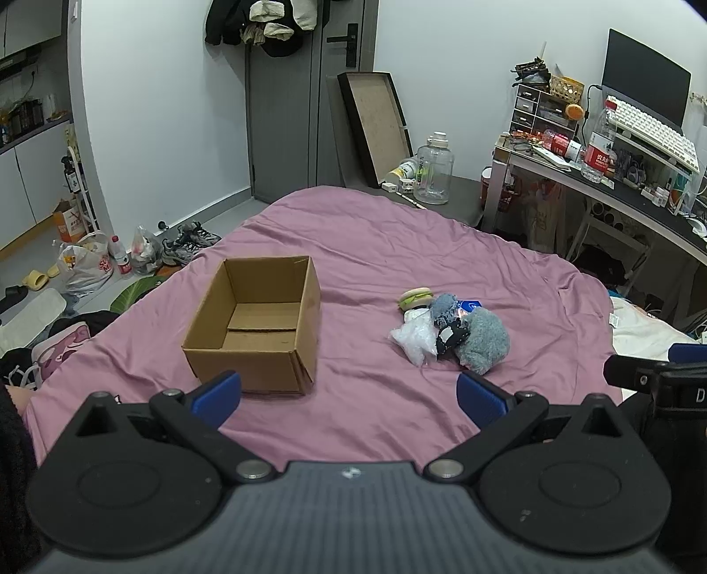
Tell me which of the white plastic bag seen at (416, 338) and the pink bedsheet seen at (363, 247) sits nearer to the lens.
The white plastic bag.
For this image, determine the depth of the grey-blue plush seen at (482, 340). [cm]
42.3 cm.
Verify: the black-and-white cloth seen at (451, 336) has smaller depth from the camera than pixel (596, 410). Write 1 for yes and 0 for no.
0
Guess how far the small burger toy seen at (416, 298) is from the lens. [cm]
Roughly 50.1 cm from the viewpoint.
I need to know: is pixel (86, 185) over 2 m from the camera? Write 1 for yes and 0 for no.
0
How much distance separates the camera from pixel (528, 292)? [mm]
Pixel (528, 292) sits about 606 mm away.
